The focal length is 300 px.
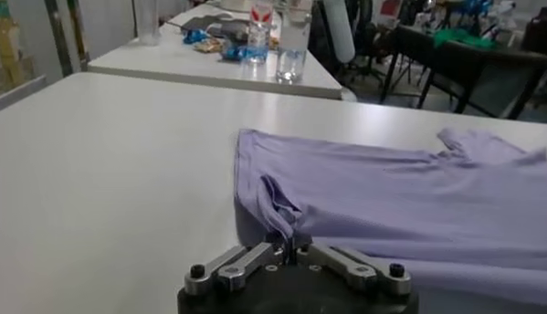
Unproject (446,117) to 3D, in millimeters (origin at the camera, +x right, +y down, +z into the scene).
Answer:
(364, -83, 632)

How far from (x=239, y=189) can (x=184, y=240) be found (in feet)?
0.27

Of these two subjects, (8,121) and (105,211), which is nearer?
(105,211)

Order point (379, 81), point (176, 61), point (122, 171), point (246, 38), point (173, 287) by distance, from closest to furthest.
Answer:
point (173, 287)
point (122, 171)
point (176, 61)
point (246, 38)
point (379, 81)

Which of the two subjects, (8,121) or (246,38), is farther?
(246,38)

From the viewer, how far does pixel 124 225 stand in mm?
268

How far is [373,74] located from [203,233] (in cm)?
404.4

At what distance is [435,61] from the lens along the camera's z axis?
7.766ft

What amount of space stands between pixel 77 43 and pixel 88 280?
0.66 meters

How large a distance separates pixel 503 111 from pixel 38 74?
282.4cm

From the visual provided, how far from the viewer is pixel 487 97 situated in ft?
7.39

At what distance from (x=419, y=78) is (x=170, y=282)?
14.945 feet

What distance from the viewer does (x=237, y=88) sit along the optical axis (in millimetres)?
695

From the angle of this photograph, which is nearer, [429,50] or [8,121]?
[8,121]

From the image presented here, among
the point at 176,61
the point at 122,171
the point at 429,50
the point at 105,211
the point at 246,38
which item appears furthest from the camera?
the point at 429,50

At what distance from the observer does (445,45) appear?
2224mm

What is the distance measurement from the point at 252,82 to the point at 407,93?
10.924 ft

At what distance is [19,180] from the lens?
0.30 metres

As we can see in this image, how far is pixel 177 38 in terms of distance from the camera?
40.23 inches

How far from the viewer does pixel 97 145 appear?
0.38m

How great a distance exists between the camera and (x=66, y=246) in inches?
9.44

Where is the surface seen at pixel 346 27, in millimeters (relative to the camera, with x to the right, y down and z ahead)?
(514, -907, 2125)

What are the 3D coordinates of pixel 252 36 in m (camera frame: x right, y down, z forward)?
(-0.058, -0.333, 0.832)
